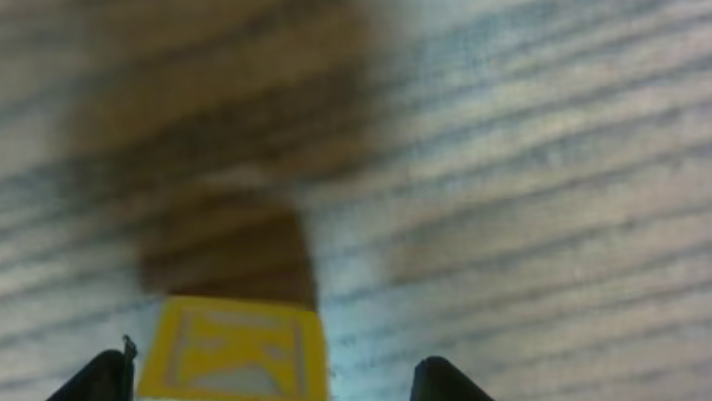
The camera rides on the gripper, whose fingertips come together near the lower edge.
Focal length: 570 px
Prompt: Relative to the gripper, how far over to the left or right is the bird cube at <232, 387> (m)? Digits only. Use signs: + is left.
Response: 0.008

